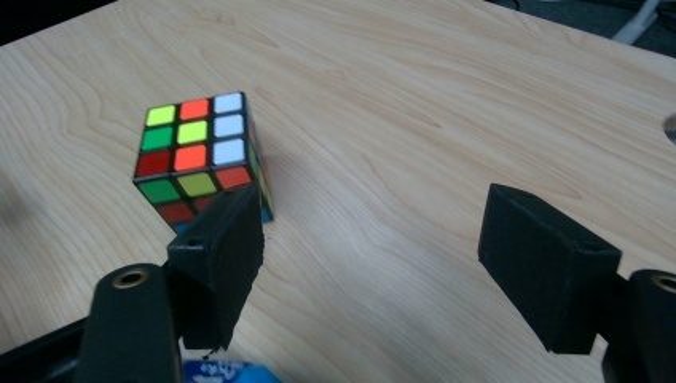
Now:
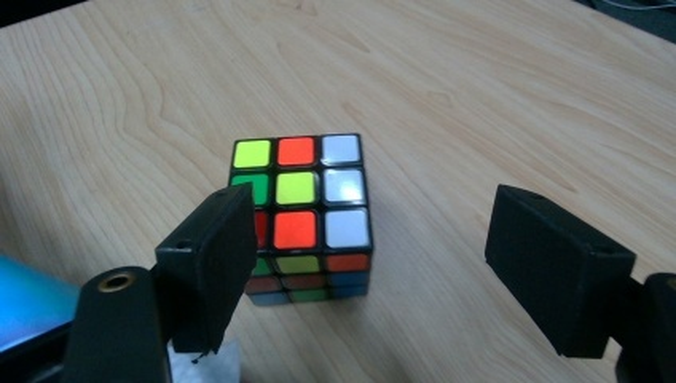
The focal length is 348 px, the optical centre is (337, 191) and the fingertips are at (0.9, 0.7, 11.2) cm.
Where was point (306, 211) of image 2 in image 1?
[199, 145]
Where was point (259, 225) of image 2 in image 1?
[162, 158]
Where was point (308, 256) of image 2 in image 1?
[201, 173]
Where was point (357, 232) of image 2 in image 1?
[236, 152]
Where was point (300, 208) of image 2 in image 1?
[195, 143]
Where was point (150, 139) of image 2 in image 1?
[92, 136]
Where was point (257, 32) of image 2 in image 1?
[183, 43]
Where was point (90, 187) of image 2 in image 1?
[39, 178]
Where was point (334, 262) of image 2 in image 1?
[222, 178]
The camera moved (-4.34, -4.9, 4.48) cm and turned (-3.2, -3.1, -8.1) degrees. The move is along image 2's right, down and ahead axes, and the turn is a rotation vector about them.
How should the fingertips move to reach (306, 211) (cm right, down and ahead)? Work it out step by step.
In image 1: (199, 145)
Lens distortion: small
Corrected for the turn = (199, 145) rotated by (3.2, 3.1, 8.1) degrees = (228, 109)
Shift in y = 109 − 211 = -102 px
Pixels from centre = 109 − 191 = -82 px
Depth = (focal length × move down − pixels from centre × move ahead) / shift = (348 × (-4.9) − (-82) × 4.48) / (-102) = (-1705.2 − (-367.36)) / (-102) = -1337.84 / (-102) = 13.1 cm
Right of the camera = (x − centre x) × depth / focal length = (306 − 337) × 13.1 / 348 = -1.2 cm
Down from the camera = (y − centre y) × depth / focal length = (211 − 191) × 13.1 / 348 = 0.8 cm
Offset = (right, down, depth) − fingertips = (-1.2, 0.8, 13.1) − (0.9, 0.7, 11.2) = (-2.1, 0.1, 1.9) cm
Between the fingers? no
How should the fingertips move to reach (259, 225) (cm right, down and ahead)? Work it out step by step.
In image 1: (162, 158)
Lens distortion: small
Corrected for the turn = (162, 158) rotated by (3.2, 3.1, 8.1) degrees = (191, 117)
Shift in y = 117 − 225 = -108 px
Pixels from centre = 117 − 191 = -74 px
Depth = (focal length × move down − pixels from centre × move ahead) / shift = (348 × (-4.9) − (-74) × 4.48) / (-108) = (-1705.2 − (-331.52)) / (-108) = -1373.68 / (-108) = 12.7 cm
Right of the camera = (x − centre x) × depth / focal length = (259 − 337) × 12.7 / 348 = -2.8 cm
Down from the camera = (y − centre y) × depth / focal length = (225 − 191) × 12.7 / 348 = 1.2 cm
Offset = (right, down, depth) − fingertips = (-2.8, 1.2, 12.7) − (0.9, 0.7, 11.2) = (-3.7, 0.5, 1.5) cm
Between the fingers? maybe
